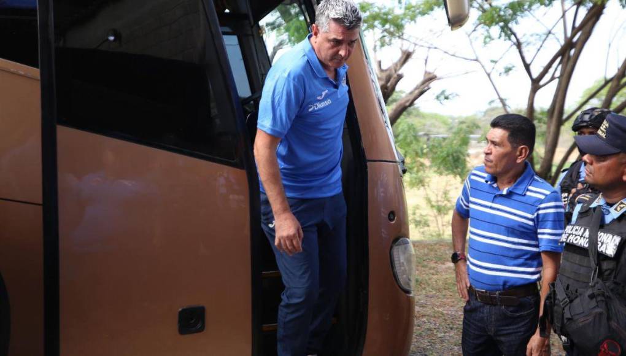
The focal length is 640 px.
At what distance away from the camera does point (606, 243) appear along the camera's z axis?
87.3 inches

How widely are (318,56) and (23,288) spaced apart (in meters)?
1.44

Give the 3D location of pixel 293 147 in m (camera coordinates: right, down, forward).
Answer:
(-0.09, -0.13, 2.76)

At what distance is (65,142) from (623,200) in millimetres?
1980

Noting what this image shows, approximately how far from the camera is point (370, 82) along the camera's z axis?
120 inches

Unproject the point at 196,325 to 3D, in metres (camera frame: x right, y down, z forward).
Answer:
(-0.44, 0.56, 2.43)

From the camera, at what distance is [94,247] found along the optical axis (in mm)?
2264

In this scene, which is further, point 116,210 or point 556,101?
point 556,101

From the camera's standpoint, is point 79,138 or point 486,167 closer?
point 79,138

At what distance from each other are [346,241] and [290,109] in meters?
0.77

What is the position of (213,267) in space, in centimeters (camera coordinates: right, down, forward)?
(-38, 34, 244)

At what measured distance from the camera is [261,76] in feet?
11.9

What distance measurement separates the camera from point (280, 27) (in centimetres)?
343

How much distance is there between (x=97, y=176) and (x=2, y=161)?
0.31m

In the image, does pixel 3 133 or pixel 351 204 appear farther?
pixel 351 204

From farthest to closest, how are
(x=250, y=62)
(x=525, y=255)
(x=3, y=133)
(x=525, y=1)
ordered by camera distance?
(x=525, y=1) > (x=250, y=62) > (x=525, y=255) > (x=3, y=133)

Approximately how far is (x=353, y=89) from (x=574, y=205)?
1669mm

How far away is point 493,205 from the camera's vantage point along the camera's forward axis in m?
2.72

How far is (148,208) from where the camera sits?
2.34m

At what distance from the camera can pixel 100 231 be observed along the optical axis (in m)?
2.27

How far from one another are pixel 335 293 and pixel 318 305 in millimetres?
95

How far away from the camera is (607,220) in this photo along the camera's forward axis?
2.28 meters

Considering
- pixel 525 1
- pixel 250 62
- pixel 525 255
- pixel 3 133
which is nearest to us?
pixel 3 133
